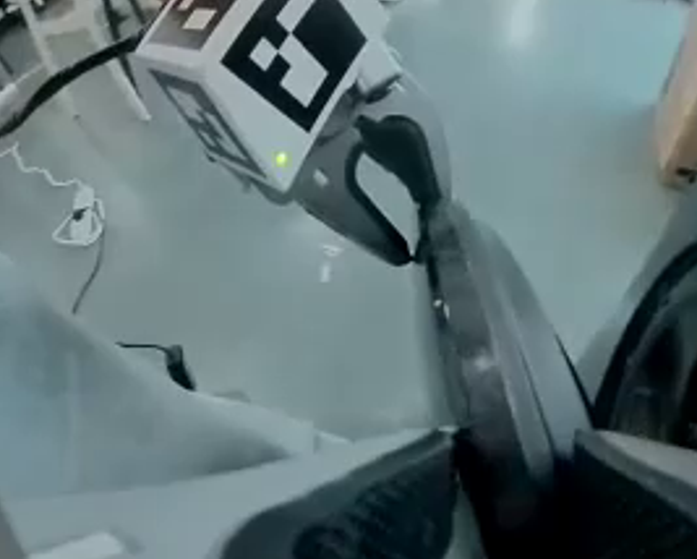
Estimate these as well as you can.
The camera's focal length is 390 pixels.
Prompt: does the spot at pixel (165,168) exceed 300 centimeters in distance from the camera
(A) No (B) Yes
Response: (A) No

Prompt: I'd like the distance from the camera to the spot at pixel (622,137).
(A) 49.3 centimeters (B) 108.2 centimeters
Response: (B) 108.2 centimeters

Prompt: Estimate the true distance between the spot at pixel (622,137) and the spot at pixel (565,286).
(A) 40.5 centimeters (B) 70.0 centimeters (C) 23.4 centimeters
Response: (B) 70.0 centimeters

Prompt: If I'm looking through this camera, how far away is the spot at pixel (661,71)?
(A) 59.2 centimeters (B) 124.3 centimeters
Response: (B) 124.3 centimeters

